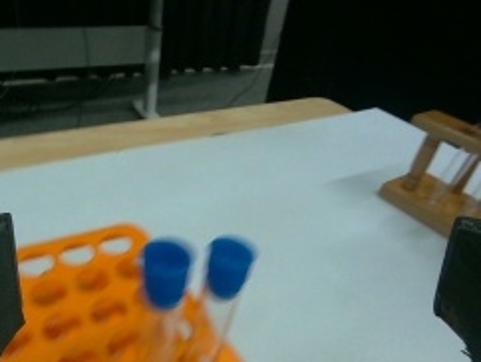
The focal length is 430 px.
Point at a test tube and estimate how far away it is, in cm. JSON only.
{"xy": [231, 253], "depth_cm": 14.8}
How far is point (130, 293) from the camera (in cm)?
21.8
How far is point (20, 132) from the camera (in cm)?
167.4
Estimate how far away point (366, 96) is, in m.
1.264
